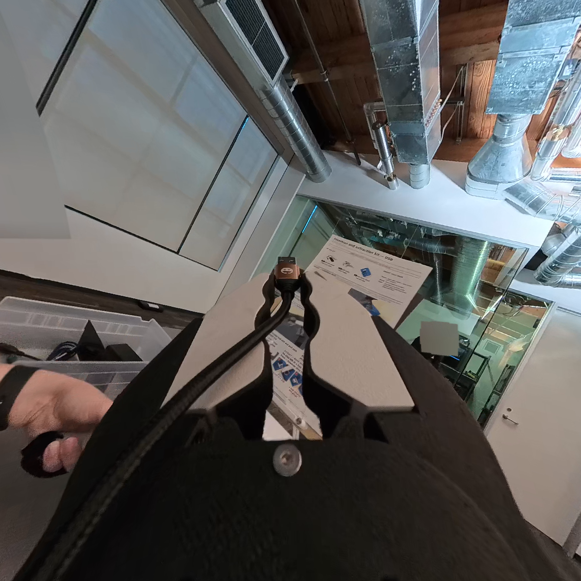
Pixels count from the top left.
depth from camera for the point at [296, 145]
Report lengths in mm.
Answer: Around 3048 millimeters.
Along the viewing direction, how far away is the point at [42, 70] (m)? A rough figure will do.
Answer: Estimated at 1.86 meters.
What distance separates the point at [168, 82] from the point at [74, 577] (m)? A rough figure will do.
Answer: The distance is about 3.43 meters.
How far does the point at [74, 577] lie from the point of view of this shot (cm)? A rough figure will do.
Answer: I'd estimate 4 centimeters.
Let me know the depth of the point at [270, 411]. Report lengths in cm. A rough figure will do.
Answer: Its depth is about 81 centimeters.
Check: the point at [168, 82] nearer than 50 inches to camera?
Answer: no
